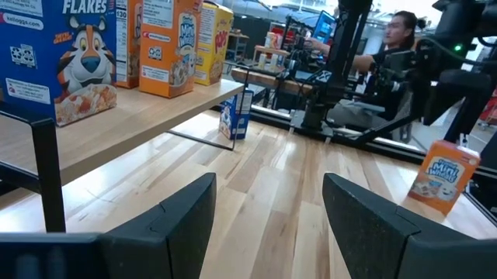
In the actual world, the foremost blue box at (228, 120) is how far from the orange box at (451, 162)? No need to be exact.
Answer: 46 cm
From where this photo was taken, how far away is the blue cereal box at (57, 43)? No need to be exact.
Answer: 17 cm
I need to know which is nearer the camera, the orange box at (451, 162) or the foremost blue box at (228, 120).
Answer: the orange box
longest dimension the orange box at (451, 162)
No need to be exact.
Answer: 13 cm
